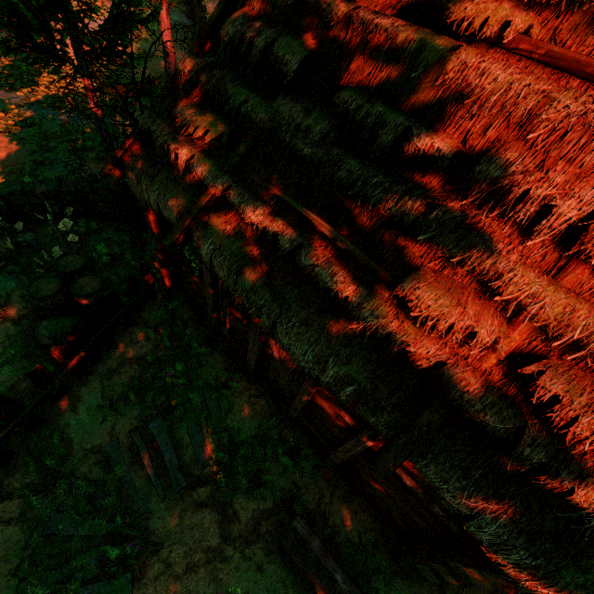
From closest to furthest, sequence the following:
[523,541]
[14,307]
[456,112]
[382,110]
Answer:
[523,541]
[456,112]
[382,110]
[14,307]

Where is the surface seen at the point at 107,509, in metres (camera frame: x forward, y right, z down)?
(5.07, -3.24, 3.62)

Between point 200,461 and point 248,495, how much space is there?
1.09 meters

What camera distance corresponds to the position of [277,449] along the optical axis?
597cm

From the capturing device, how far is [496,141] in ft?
10.2

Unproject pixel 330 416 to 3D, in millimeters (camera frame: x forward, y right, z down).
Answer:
(4977, 568, 1998)

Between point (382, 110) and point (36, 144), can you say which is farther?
point (36, 144)

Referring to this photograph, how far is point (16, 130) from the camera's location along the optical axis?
11.2 m

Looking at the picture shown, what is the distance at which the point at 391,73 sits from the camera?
3.55 m

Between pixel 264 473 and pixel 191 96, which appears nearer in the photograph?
pixel 191 96

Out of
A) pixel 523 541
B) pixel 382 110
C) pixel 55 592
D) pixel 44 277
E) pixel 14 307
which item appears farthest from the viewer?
pixel 14 307

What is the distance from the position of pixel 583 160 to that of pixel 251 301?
372cm

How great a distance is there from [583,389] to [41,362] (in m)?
8.71

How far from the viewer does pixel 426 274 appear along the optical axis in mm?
3195

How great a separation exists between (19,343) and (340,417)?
6.84 meters

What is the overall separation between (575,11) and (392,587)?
8.17 m

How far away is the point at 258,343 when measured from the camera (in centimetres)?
575

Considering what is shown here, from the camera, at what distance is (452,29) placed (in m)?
3.41

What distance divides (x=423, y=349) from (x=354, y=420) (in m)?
2.09

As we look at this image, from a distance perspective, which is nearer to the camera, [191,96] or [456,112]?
[456,112]

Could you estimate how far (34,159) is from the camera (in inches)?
408

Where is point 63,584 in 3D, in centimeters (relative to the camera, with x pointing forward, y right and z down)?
(445, -349, 430)

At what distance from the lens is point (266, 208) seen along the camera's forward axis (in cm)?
393
